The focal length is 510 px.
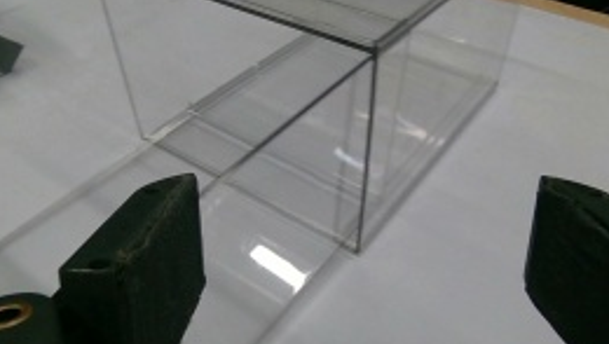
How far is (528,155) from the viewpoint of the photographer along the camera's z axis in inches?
11.95

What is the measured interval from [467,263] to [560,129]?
0.447ft

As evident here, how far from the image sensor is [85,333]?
0.069 m

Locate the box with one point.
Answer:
(319, 52)

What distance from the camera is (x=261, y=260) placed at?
0.752ft

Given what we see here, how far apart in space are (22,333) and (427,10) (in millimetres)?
179

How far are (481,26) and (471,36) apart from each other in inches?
0.49

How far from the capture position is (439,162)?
29.9 cm

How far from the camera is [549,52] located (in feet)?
1.299

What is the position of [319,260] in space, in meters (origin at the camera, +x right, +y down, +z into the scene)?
(0.007, 0.042, 0.238)

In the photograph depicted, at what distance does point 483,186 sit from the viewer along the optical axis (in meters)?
0.283

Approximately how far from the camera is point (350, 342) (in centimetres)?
21.3

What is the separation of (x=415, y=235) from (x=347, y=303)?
0.055m

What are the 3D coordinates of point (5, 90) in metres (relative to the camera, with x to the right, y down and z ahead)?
(-0.140, -0.038, 0.244)

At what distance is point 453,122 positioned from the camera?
0.983ft

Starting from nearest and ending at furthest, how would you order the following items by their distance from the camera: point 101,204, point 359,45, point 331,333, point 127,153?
point 359,45
point 331,333
point 101,204
point 127,153

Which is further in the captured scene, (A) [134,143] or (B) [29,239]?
(A) [134,143]

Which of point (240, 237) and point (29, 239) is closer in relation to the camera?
point (240, 237)
